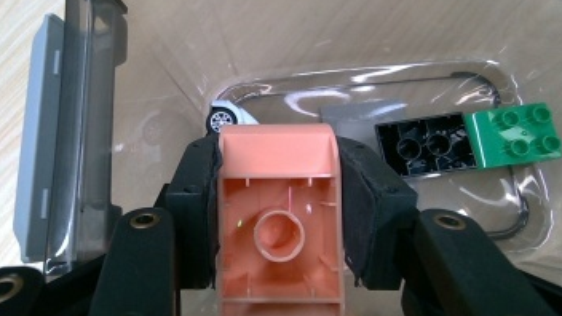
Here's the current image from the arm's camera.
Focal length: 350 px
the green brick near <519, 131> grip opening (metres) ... 0.03
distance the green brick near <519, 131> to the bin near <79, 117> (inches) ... 9
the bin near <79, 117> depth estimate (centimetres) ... 11
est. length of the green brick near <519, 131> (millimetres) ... 45
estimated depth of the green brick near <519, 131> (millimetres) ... 188
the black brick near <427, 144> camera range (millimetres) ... 189
